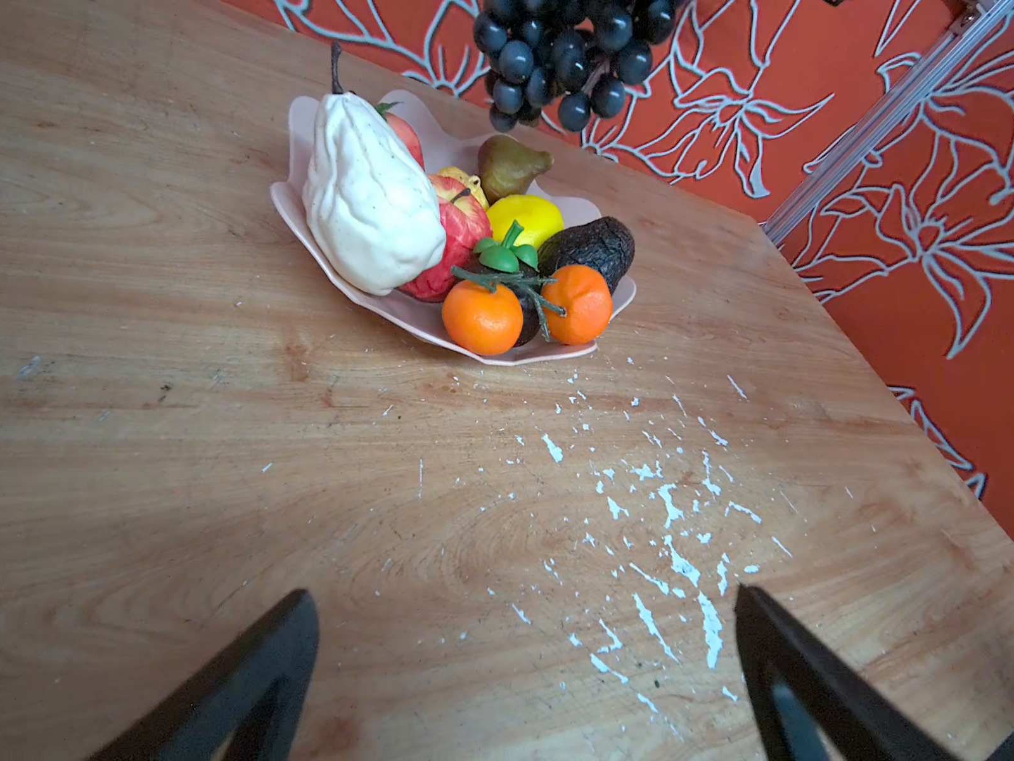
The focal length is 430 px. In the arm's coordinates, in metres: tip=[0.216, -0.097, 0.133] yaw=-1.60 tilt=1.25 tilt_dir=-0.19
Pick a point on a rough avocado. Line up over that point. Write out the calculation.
Rough avocado: pixel (591, 248)
Going straight down, the gripper lands at: (396, 690)
Error right in the image ≈ 0.063 m
Error up in the image ≈ 0.213 m
Image right, in the arm's axes = (cos(yaw), sin(yaw)) = (cos(-1.60), sin(-1.60)) = (-0.029, -1.000)
Image up, in the arm's axes = (-sin(yaw), cos(yaw)) = (1.000, -0.029)
Move = error right × image right + error up × image up = 0.063 × (-0.029, -1.000) + 0.213 × (1.000, -0.029) = (0.211, -0.069) m
Goal = tip + move = (0.216, -0.097) + (0.211, -0.069) = (0.427, -0.166) m
Distance to move = √(0.211² + (-0.069)²) = 0.222 m
Already lined up (within 0.02 m)? 0.222 ≥ 0.02, so no
